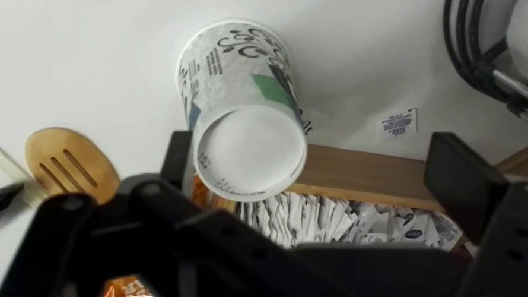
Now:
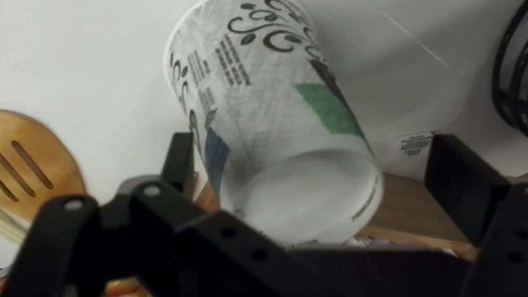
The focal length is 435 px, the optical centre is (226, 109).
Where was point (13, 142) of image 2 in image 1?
[64, 151]
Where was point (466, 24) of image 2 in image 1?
[403, 10]
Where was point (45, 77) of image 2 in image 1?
[79, 99]
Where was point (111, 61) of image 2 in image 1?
[122, 81]
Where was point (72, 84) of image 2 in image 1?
[98, 102]
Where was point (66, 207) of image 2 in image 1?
on the gripper
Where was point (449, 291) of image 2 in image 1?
on the gripper
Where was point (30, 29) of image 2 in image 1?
[64, 65]
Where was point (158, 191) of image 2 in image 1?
on the gripper
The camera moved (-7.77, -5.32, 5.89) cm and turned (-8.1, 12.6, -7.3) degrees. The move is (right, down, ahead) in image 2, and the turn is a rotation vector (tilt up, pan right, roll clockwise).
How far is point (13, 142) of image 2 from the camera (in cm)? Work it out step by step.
Match in image 1: (64, 151)
Lens distortion: small
Corrected for the turn = (64, 151) rotated by (8.1, -12.6, 7.3) degrees = (-57, 61)
Disparity in y = 61 − 142 = -81 px
Pixels from centre = 61 − 109 = -48 px
Depth = (focal length × move down − pixels from centre × move ahead) ÷ disparity = (435 × (-5.32) − (-48) × 5.89) ÷ (-81) = (-2314.2 − (-282.72)) ÷ (-81) = -2031.48 ÷ (-81) = 25.1 cm
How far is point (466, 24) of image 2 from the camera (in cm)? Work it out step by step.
Match in image 1: (403, 10)
Lens distortion: small
Corrected for the turn = (403, 10) rotated by (8.1, -12.6, 7.3) degrees = (318, -31)
Disparity in x = 318 − 466 = -148 px
Pixels from centre = 318 − 226 = 92 px
Depth = (focal length × move right − pixels from centre × move ahead) ÷ disparity = (435 × (-7.77) − 92 × 5.89) ÷ (-148) = (-3379.95 − 541.88) ÷ (-148) = -3921.83 ÷ (-148) = 26.5 cm
